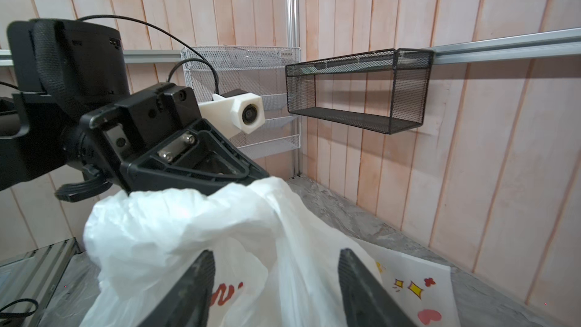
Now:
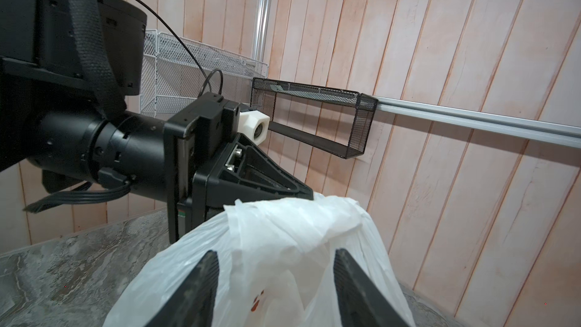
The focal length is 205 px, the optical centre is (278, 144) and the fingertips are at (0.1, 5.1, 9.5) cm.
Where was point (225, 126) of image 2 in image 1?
[173, 113]
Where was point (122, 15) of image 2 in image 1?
[87, 35]
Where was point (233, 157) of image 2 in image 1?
[181, 144]
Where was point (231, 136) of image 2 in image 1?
[185, 123]
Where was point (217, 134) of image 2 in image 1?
[159, 122]
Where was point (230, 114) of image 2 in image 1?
[171, 99]
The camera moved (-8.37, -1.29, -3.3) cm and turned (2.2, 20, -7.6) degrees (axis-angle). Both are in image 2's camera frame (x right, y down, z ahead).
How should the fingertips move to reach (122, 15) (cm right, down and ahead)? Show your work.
In image 1: (87, 35)
Lens distortion: small
With the camera's turn undone = (87, 35) rotated by (-2.2, -20, 7.6) degrees = (-80, -56)
Disparity in x = -80 - 122 = -202 px
Pixels from centre = -80 - 278 = -358 px
Depth = (focal length × move right - pixels from centre × move ahead) / disparity = (205 × (-8.37) - (-358) × (-3.3)) / (-202) = (-1715.85 - 1181.4) / (-202) = -2897.25 / (-202) = 14.3 cm
Right of the camera ≈ -10.9 cm
Down from the camera ≈ -8.4 cm
From the fingertips = (right, down, depth) - fingertips = (-10.9, -8.4, 14.3) - (0.1, 5.1, 9.5) = (-11.0, -13.5, 4.8) cm
Between the fingers? no
